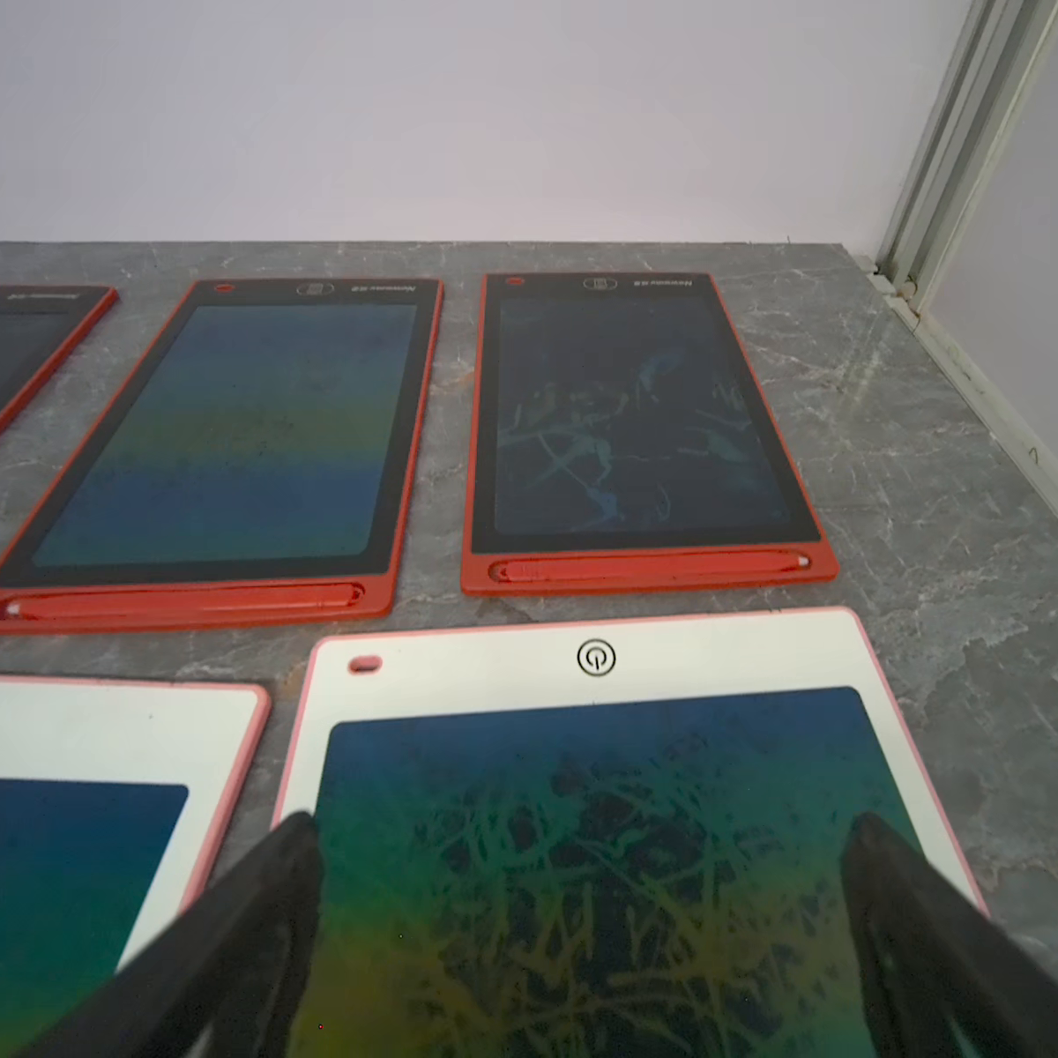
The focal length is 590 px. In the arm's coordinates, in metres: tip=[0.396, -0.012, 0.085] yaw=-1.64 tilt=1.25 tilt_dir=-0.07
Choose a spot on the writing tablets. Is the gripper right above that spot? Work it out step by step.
Writing tablets: at (595, 824)
Spot straight below the gripper: (575, 955)
Error right in the image ~ 0.005 m
Error up in the image ~ 0.028 m
Image right, in the arm's axes = (cos(yaw), sin(yaw)) = (cos(-1.64), sin(-1.64)) = (-0.069, -0.998)
Image up, in the arm's axes = (-sin(yaw), cos(yaw)) = (0.998, -0.069)
Move = error right * image right + error up * image up = 0.005 * (-0.069, -0.998) + 0.028 * (0.998, -0.069) = (0.028, -0.007) m
Goal = tip + move = (0.396, -0.012) + (0.028, -0.007) = (0.424, -0.019) m
Length of the move = sqrt(0.028**2 + (-0.007)**2) = 0.029 m
Lined up (within 0.02 m)? 0.029 >= 0.02, so no
